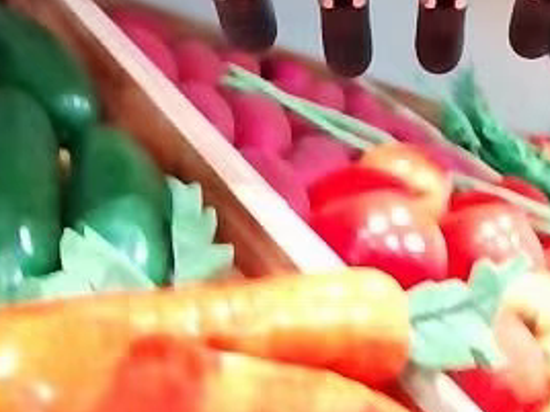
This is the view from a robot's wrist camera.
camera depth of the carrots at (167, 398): 5.9 inches.
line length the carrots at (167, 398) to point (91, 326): 0.9 inches.
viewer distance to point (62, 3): 17.0 inches.
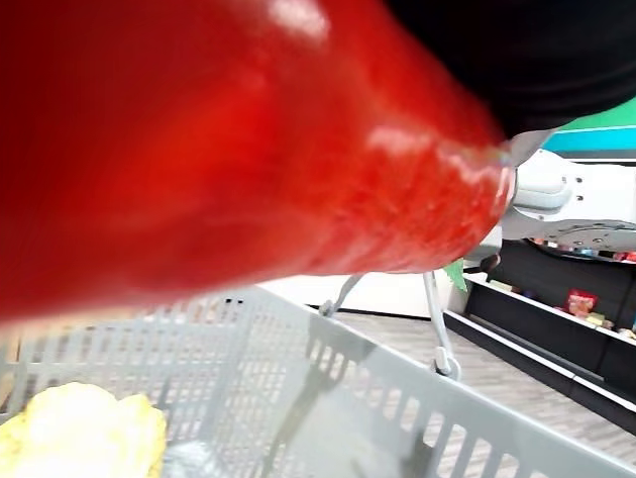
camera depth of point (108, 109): 1.7 inches.
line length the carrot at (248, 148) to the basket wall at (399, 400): 8.1 inches.
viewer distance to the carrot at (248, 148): 2.1 inches.
